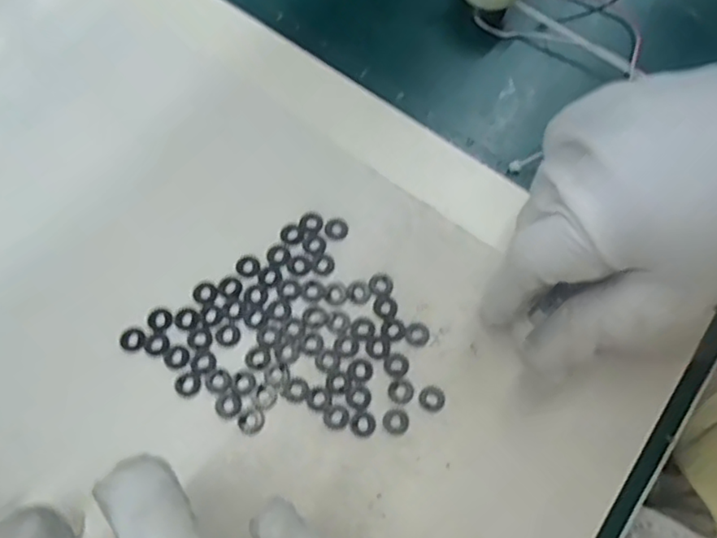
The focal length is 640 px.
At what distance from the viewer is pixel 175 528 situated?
18.0cm

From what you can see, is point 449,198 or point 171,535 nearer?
point 171,535

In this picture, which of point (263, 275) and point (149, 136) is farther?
point (149, 136)

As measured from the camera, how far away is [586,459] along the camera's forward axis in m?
0.258

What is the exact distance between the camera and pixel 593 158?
0.704 feet

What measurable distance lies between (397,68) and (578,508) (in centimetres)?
21.9

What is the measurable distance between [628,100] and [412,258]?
0.357 feet

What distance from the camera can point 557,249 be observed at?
21.7 cm

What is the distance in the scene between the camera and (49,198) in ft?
0.967

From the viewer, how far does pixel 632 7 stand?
346 mm

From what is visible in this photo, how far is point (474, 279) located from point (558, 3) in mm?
171

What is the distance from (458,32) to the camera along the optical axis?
1.085 ft

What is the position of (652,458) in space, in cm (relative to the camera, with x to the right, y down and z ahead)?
(12.0, 7.8, 26.0)

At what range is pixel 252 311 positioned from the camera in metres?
0.273

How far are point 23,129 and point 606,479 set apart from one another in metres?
0.304

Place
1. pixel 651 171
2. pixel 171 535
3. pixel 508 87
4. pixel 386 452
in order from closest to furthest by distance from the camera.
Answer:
1. pixel 171 535
2. pixel 651 171
3. pixel 386 452
4. pixel 508 87

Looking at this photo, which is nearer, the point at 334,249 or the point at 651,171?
the point at 651,171

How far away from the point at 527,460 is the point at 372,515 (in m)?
0.066

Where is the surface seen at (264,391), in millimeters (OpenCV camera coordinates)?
(-39, 50, 261)

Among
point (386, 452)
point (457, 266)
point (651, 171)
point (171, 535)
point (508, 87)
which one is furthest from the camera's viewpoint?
point (508, 87)

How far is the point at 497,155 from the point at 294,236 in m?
0.106

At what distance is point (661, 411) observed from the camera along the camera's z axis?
0.862 feet

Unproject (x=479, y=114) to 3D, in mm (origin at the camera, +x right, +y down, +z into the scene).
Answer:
(60, -77, 315)
